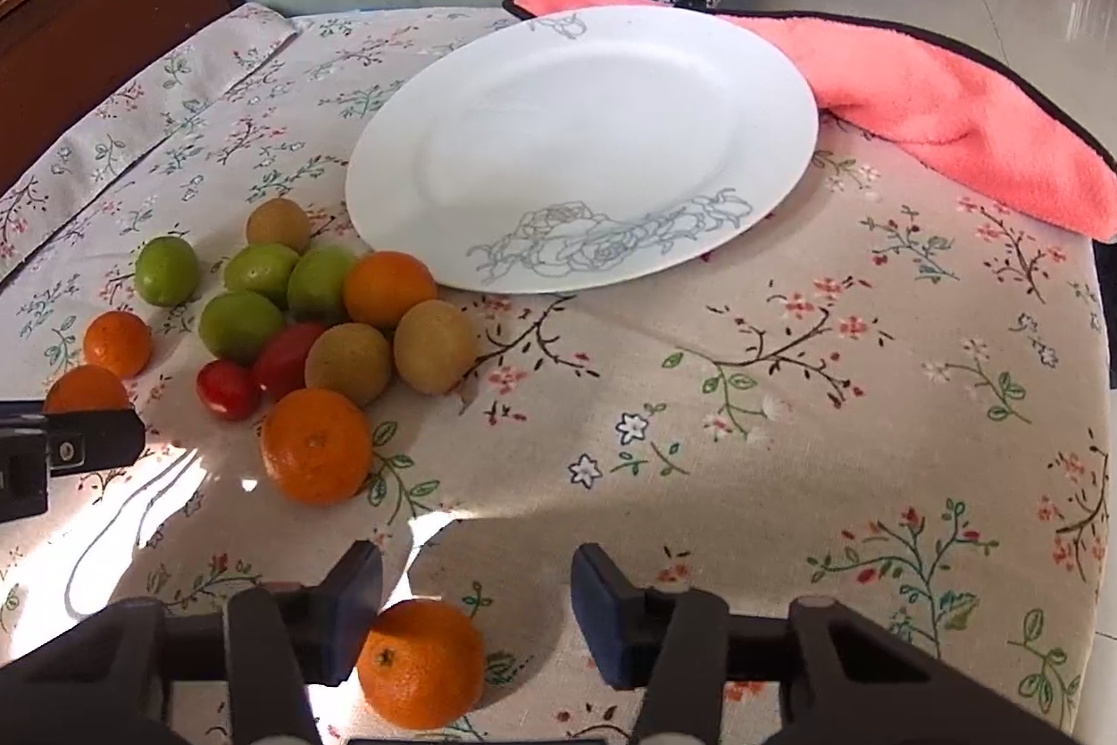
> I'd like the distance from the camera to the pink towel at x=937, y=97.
213 millimeters from the camera.
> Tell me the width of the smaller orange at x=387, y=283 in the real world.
It measures about 30 millimeters.
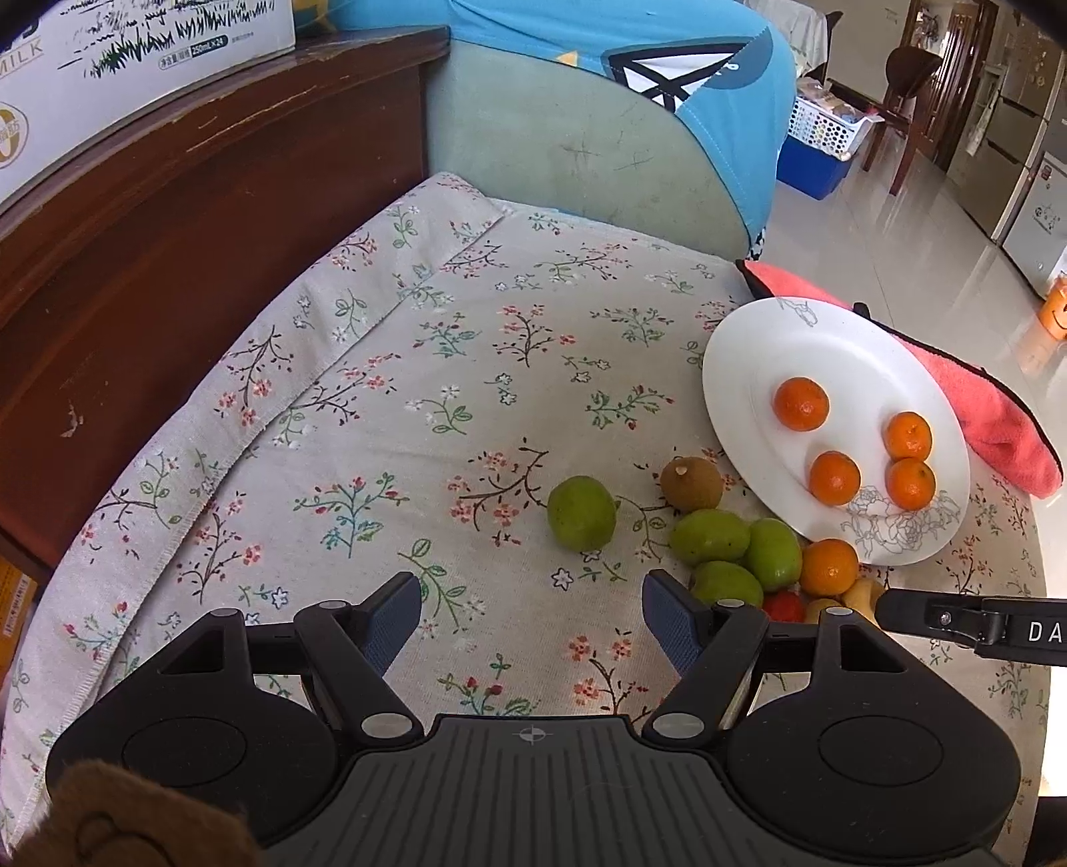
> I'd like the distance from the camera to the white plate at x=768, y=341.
305 millimeters from the camera.
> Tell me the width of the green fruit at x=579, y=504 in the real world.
It measures about 30 millimeters.
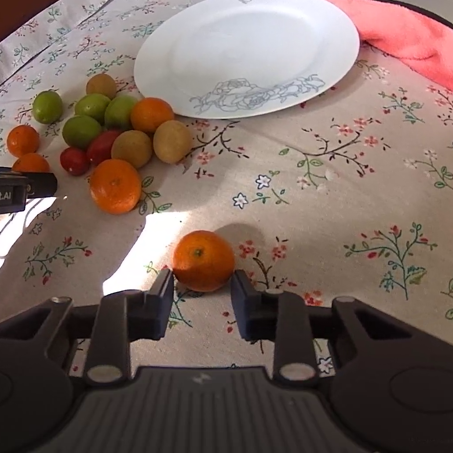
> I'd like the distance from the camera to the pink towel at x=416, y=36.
220 millimeters from the camera.
